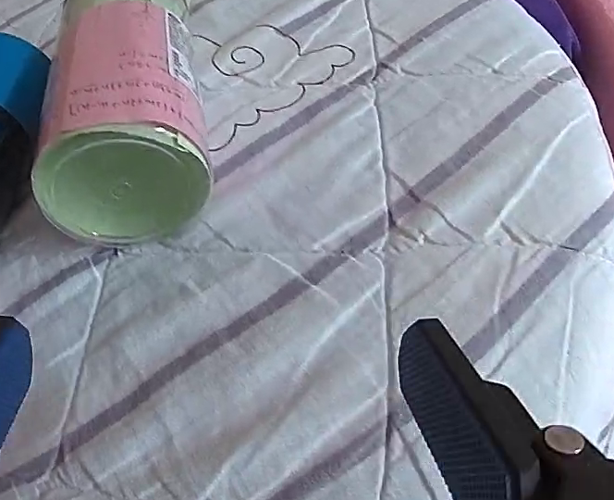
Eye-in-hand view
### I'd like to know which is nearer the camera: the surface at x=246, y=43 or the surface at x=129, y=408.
The surface at x=129, y=408

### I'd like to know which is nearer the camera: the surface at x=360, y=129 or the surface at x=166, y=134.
The surface at x=166, y=134

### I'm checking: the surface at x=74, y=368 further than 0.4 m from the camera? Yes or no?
No

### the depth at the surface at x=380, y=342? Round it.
0.18 m

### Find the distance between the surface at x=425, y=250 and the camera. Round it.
0.20 m

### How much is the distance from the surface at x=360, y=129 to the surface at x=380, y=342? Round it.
0.10 m

